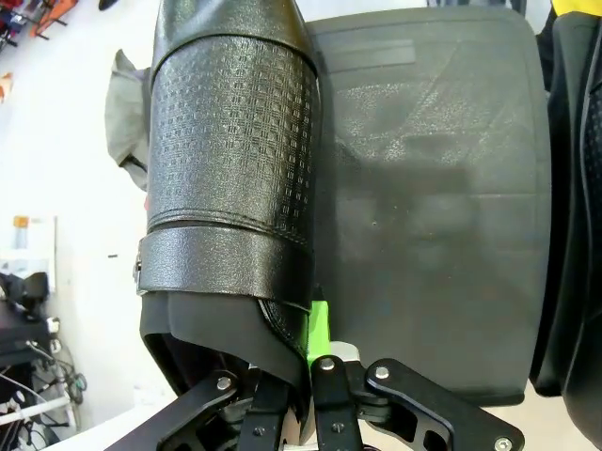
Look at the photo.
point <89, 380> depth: 1.679 metres
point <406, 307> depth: 0.201 metres
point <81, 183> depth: 1.728 metres
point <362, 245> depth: 0.201 metres
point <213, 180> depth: 0.105 metres
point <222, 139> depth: 0.107 metres
